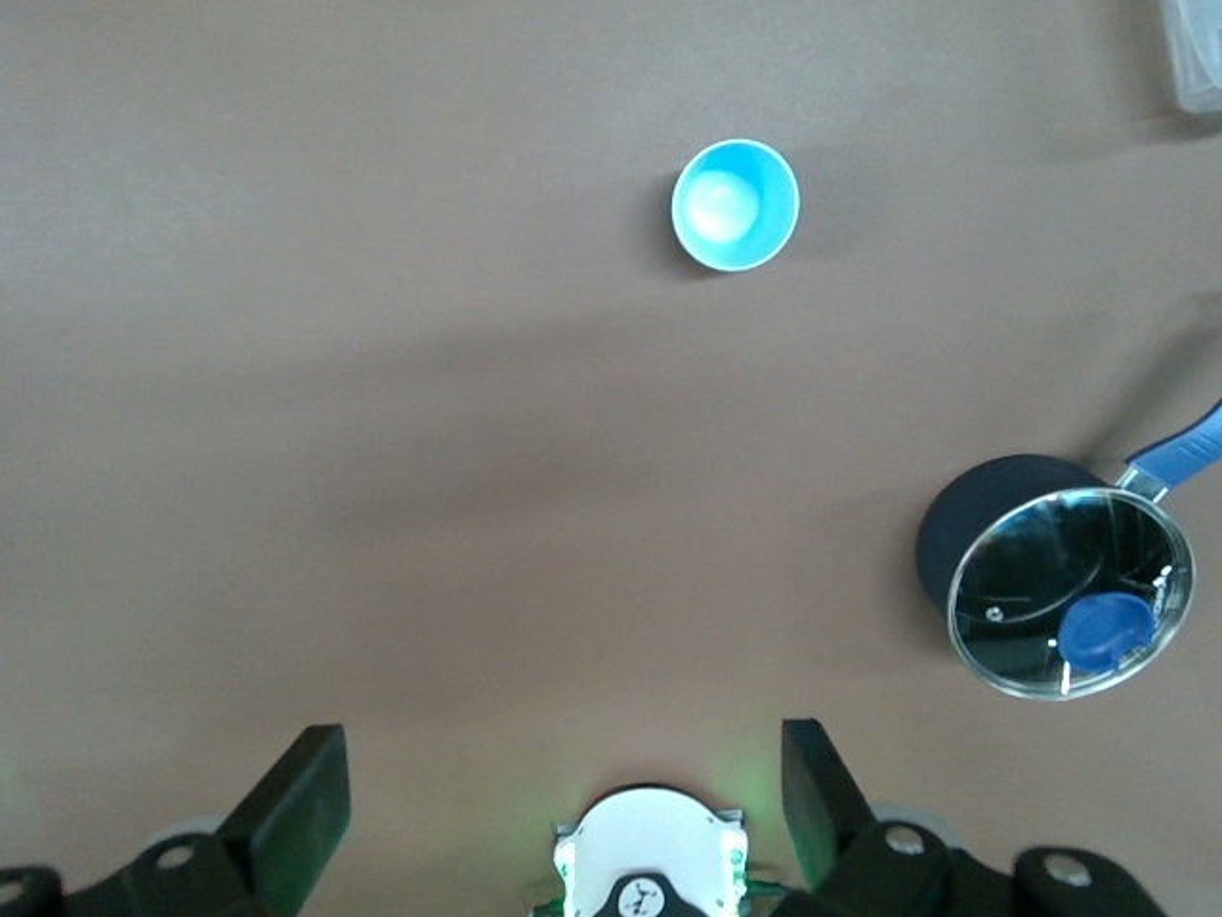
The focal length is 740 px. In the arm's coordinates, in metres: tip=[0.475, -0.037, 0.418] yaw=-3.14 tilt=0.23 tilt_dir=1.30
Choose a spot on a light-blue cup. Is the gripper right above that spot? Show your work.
Light-blue cup: at (736, 191)
Spot straight below the gripper: (629, 357)
Offset right in the picture ≈ 0.074 m
Offset up in the picture ≈ 0.117 m
Picture right, in the arm's axes = (cos(yaw), sin(yaw)) = (cos(-3.14), sin(-3.14)) = (-1.000, -0.002)
Picture up, in the arm's axes = (-sin(yaw), cos(yaw)) = (0.002, -1.000)
Move = offset right * picture right + offset up * picture up = 0.074 * (-1.000, -0.002) + 0.117 * (0.002, -1.000) = (-0.074, -0.117) m
Goal = tip + move = (0.475, -0.037) + (-0.074, -0.117) = (0.401, -0.154) m
Distance to move = sqrt((-0.074)^2 + (-0.117)^2) = 0.138 m
Lined up (within 0.02 m)? 0.138 >= 0.02, so no
